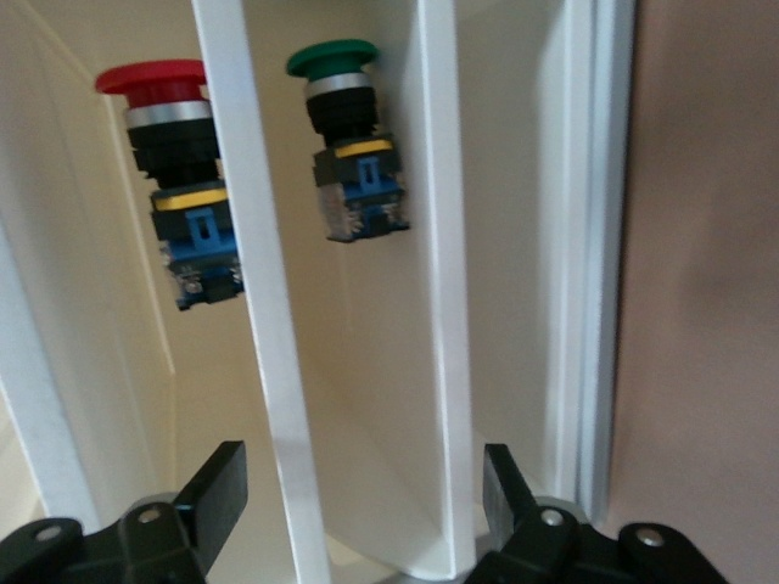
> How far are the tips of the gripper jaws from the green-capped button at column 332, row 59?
15.6 centimetres
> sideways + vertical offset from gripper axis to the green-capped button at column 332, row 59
left by 1.3 centimetres and up by 15.2 centimetres
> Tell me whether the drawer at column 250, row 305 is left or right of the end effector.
left
